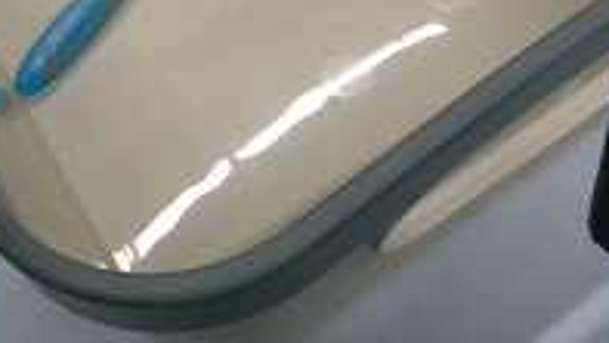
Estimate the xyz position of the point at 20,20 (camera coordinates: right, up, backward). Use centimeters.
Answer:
(-10.0, 5.3, -22.1)

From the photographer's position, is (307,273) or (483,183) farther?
(483,183)

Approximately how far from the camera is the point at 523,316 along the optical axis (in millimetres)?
180

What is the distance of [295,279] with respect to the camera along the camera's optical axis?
98mm

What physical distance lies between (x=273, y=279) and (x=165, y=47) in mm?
138

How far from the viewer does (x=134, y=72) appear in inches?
8.27

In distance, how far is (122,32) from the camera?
0.217m

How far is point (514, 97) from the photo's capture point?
10.6cm

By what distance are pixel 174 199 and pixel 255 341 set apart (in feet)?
0.154

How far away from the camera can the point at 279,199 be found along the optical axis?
0.192 m

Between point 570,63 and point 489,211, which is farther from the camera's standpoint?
point 489,211

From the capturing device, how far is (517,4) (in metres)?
0.221

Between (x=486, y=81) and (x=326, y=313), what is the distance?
9.1cm

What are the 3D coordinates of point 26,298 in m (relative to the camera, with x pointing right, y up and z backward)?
(-0.077, -0.035, -0.182)

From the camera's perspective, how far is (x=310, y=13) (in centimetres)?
22.0

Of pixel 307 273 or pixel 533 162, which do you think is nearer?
pixel 307 273

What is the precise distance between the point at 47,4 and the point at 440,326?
0.164 m
